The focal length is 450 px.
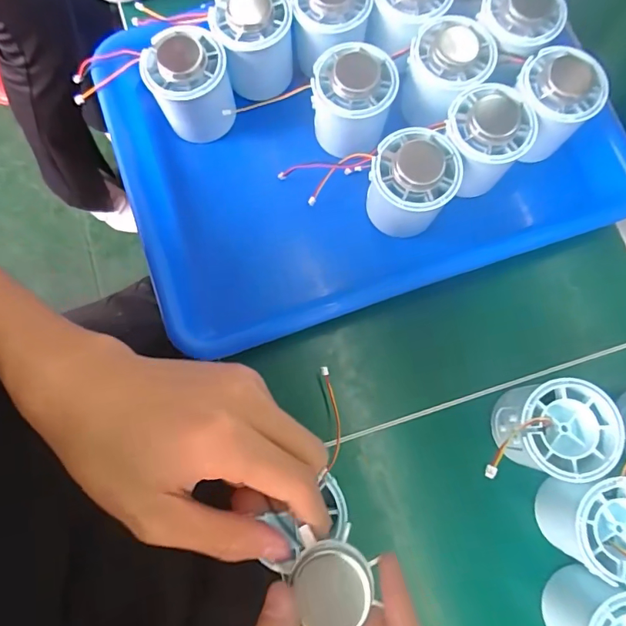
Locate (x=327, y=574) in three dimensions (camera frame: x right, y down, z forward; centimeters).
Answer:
(0.6, 10.0, 17.1)

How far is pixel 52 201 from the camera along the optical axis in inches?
44.06

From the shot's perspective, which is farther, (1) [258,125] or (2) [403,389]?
(1) [258,125]

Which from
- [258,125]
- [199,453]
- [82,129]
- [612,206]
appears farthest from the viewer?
[82,129]

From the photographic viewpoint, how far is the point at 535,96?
29.1 cm

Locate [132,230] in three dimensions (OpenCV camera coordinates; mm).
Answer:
(-437, -199, 1091)

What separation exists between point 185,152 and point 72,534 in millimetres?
268

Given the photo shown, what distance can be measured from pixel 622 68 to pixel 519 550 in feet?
2.215

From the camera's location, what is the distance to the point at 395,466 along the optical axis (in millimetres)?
296

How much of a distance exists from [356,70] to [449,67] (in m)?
0.060

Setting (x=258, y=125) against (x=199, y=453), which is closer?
(x=199, y=453)

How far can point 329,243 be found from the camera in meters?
0.342

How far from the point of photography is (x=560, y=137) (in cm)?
32.6

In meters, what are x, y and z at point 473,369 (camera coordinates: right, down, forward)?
(0.112, 0.040, 0.313)

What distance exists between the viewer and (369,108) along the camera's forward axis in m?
0.288

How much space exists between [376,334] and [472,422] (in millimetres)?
87

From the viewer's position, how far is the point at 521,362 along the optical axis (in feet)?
1.011

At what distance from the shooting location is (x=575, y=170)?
1.057ft

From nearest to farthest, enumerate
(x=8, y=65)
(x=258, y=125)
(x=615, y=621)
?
(x=615, y=621)
(x=258, y=125)
(x=8, y=65)

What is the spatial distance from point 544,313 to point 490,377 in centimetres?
6.3

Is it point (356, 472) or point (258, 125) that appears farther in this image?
point (258, 125)

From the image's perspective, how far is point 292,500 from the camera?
17.4 centimetres

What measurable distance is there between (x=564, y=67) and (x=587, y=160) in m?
0.067
